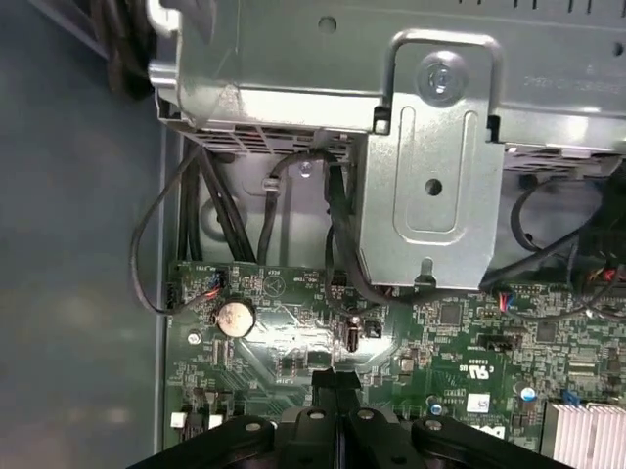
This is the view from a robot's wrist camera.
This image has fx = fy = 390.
Depth difference? the motherboard @ x=430, y=346 vs. pixel x=2, y=220.
~12.5 centimetres
Depth difference? pixel x=168, y=315 vs. pixel x=387, y=163.
~6.7 centimetres
Depth difference? pixel x=545, y=186 vs. pixel x=273, y=452.
~12.9 centimetres
Depth difference? pixel x=508, y=279 vs. pixel x=408, y=72.
~9.8 centimetres
